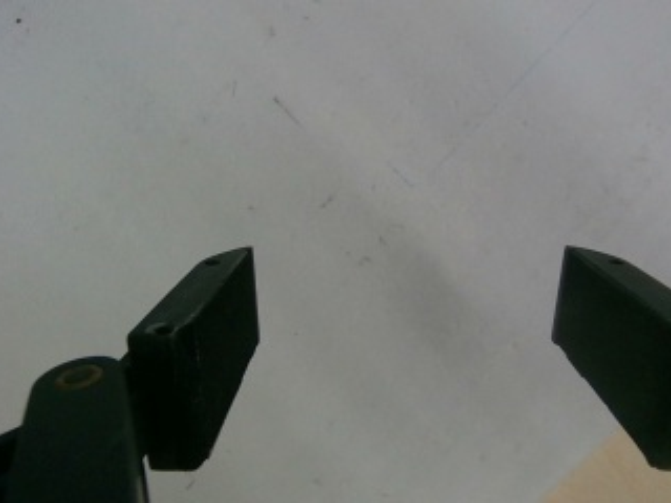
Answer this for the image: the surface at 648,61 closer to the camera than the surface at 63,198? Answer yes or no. yes
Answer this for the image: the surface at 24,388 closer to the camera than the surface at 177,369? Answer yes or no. no
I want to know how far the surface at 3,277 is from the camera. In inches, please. 7.7 in
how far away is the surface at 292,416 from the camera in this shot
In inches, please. 7.3 in
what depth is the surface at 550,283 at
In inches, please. 6.8 in
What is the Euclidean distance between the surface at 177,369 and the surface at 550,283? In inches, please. 5.8 in
